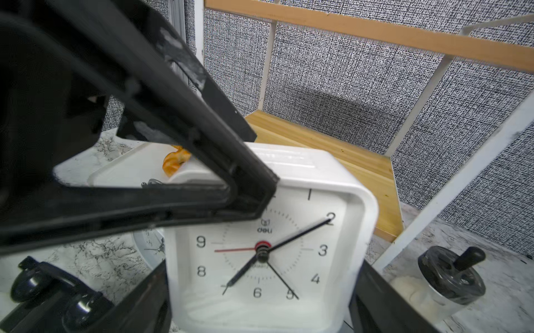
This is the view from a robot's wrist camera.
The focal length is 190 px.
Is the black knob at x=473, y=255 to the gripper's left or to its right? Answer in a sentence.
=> Horizontally, the black knob at x=473, y=255 is offset from the gripper to the right.
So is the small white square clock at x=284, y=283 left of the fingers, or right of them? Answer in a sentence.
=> To bring the tool in line with the small white square clock at x=284, y=283, nudge it right.
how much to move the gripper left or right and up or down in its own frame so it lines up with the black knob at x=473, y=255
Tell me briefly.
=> You'd move 26.6 cm to the right and 11.6 cm down.
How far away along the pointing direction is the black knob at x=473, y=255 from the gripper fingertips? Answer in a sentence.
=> Moving straight along its axis, the tool tip reaches the level of the black knob at x=473, y=255 after 9.9 cm.
